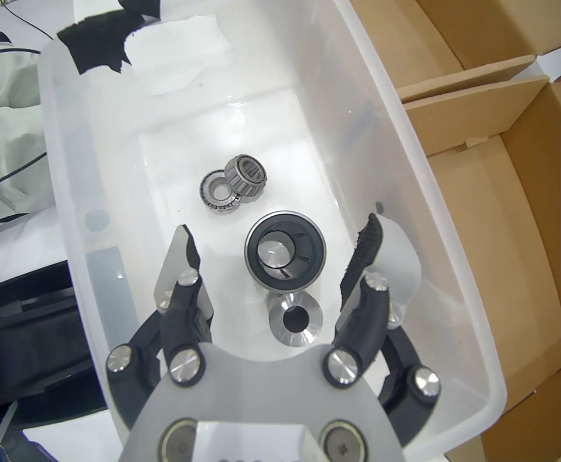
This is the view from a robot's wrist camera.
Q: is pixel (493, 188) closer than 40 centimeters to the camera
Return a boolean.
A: True
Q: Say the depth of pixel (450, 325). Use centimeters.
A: Approx. 11.8 centimeters
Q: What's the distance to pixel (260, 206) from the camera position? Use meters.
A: Approx. 0.202 meters
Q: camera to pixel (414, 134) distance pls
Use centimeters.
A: Approx. 11.1 centimeters
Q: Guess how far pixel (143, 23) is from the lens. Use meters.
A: Approx. 0.121 meters
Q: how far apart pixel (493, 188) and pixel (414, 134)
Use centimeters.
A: Approx. 18.8 centimeters
